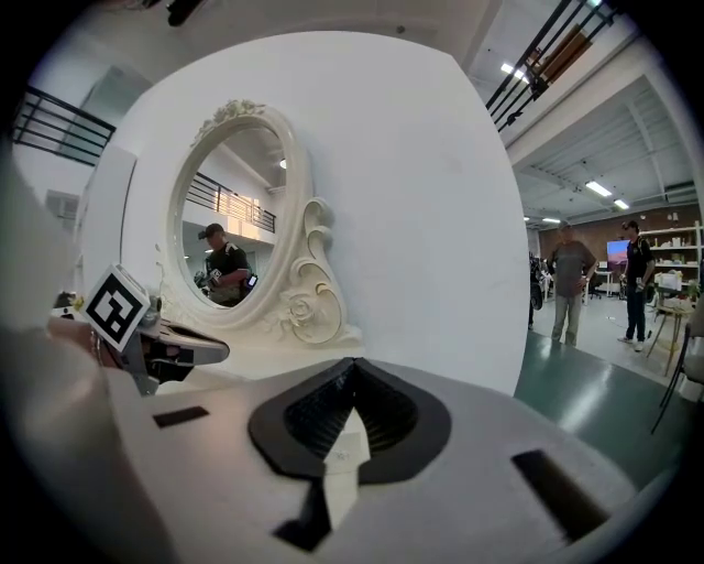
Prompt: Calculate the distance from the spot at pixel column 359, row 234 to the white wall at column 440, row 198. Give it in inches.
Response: 9.3

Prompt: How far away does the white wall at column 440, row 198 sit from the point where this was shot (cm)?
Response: 38.1

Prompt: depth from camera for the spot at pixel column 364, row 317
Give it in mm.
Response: 397

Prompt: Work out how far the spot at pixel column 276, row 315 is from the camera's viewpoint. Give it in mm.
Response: 356

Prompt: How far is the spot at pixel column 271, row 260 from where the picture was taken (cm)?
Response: 33.7

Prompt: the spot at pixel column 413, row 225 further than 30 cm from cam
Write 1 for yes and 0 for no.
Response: 1

